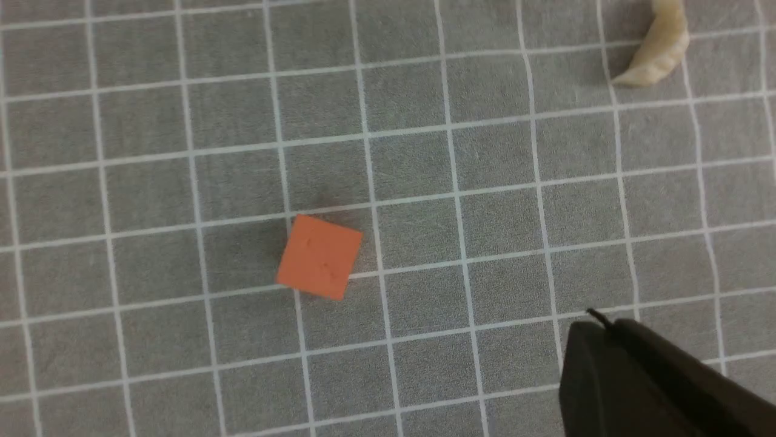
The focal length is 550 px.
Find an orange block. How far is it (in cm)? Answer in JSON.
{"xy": [319, 257], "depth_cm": 27.7}
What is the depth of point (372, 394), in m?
0.312
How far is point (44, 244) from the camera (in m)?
0.300
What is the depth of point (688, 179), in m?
0.333
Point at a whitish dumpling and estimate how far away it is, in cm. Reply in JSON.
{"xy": [657, 48], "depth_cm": 31.7}
